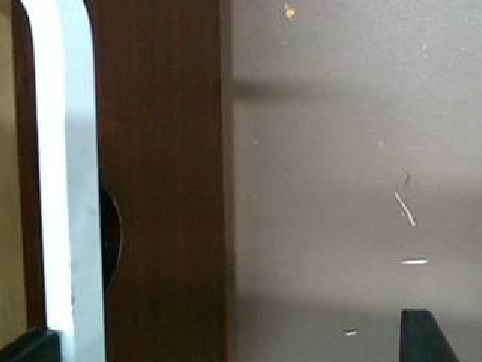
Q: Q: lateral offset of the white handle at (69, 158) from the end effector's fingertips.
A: 1.3 inches to the left
